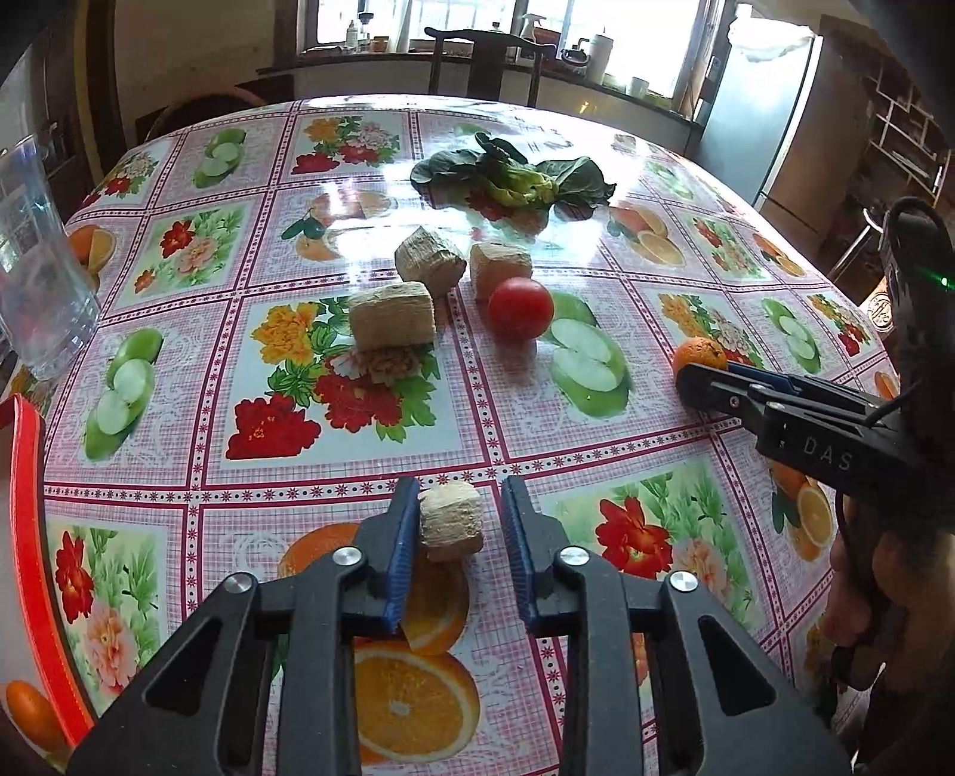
Q: How far does the tomato @ (518, 305) lie from the point of view of this shot?
A: 6.5 inches.
Q: How far does the orange @ (419, 704) lie from the point of view of this shot?
A: 3.3 inches.
Q: Looking at the picture, what's the actual width of the tomato @ (518, 305)?
A: 1.2 inches.
